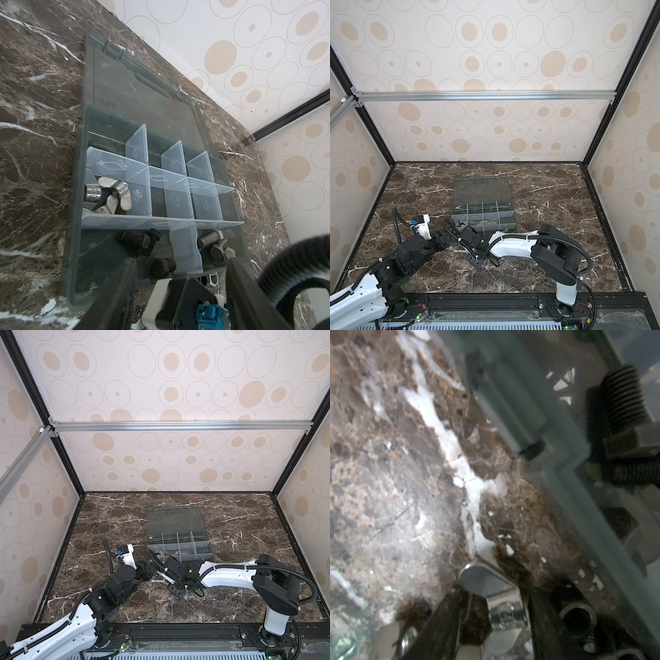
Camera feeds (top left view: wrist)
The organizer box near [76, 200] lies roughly 0.13 m from the fingertips.
